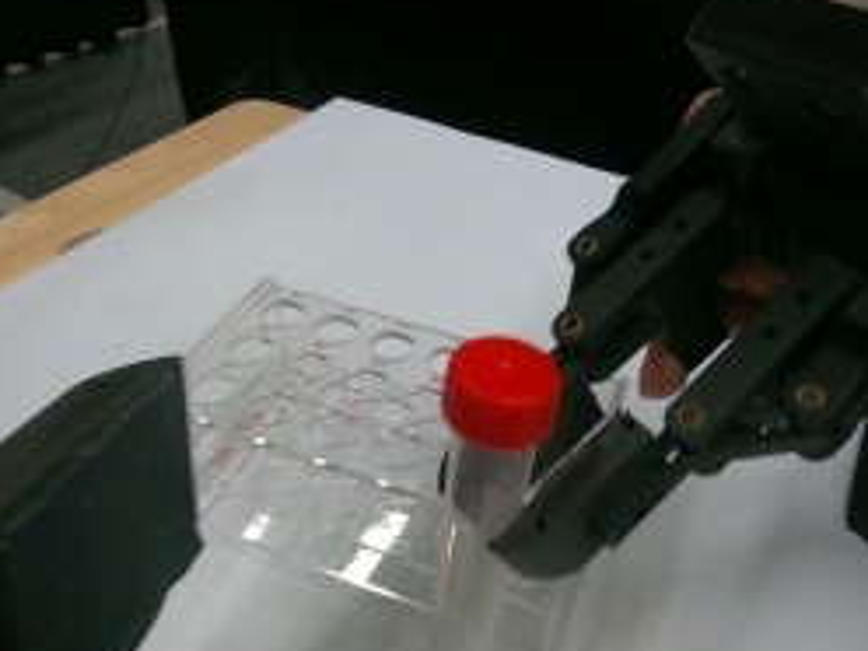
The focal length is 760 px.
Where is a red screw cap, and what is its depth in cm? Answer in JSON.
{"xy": [498, 400], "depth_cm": 13.1}
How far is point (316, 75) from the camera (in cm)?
150.5
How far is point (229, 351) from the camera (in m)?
0.29
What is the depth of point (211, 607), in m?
0.28
